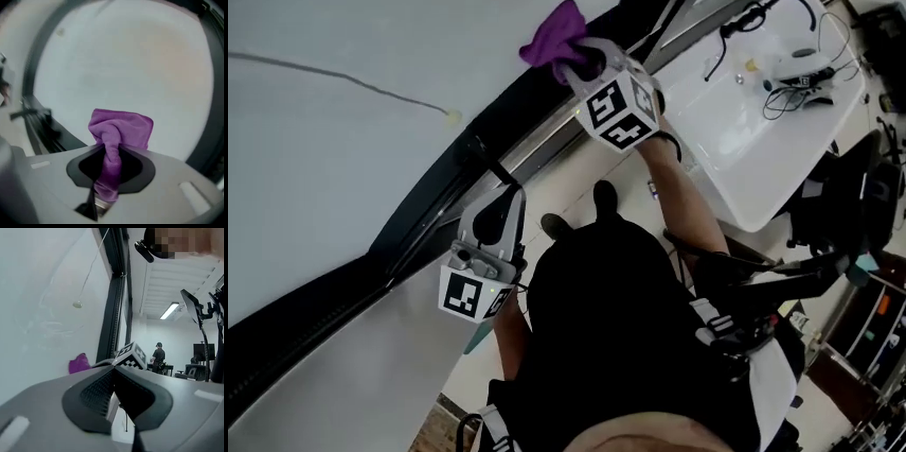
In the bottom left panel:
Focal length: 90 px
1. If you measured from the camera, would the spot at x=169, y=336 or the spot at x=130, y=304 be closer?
The spot at x=130, y=304.
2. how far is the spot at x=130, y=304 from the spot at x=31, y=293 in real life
2.86 metres.
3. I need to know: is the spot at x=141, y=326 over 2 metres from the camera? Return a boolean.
True
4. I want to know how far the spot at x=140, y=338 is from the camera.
3.68 metres.
